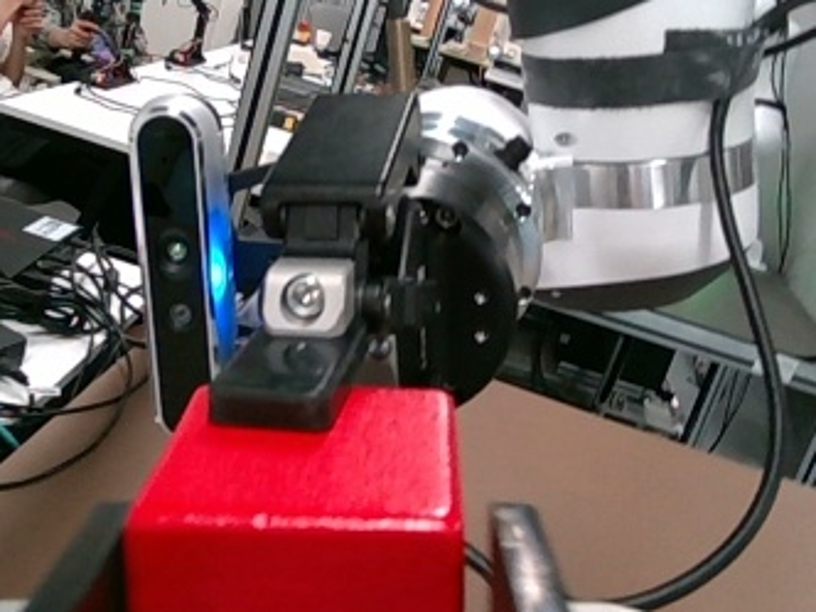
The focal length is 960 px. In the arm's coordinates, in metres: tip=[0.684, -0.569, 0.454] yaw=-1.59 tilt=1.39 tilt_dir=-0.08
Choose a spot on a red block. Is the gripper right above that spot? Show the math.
Red block: pixel (293, 559)
Spot straight below the gripper: (314, 547)
Gap right in the picture ≈ -0.005 m
Gap up in the picture ≈ -0.027 m
Picture right, in the arm's axes = (cos(yaw), sin(yaw)) = (cos(-1.59), sin(-1.59)) = (-0.019, -1.000)
Picture up, in the arm's axes = (-sin(yaw), cos(yaw)) = (1.000, -0.019)
Move = gap right × picture right + gap up × picture up = -0.005 × (-0.019, -1.000) + (-0.027) × (1.000, -0.019) = (-0.027, 0.006) m
Goal = tip + move = (0.684, -0.569) + (-0.027, 0.006) = (0.657, -0.563) m
Length of the move = √((-0.027)² + 0.006²) = 0.028 m
Lined up (within 0.02 m)? 0.028 ≥ 0.02, so no
